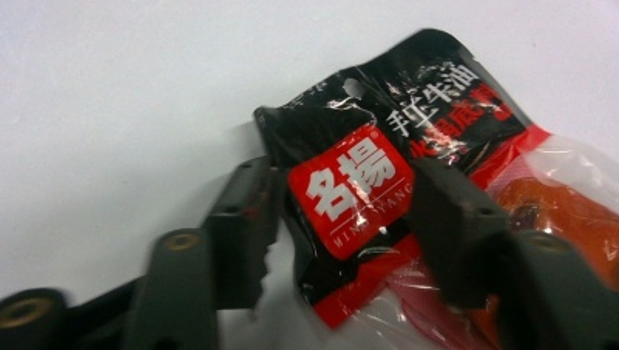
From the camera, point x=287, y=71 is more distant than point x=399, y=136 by 3 centimeters.
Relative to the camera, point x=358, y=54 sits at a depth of 14 centimeters.
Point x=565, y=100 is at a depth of 14 centimeters.
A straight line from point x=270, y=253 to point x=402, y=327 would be 4 centimeters long.
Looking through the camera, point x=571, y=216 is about 8 centimeters away.
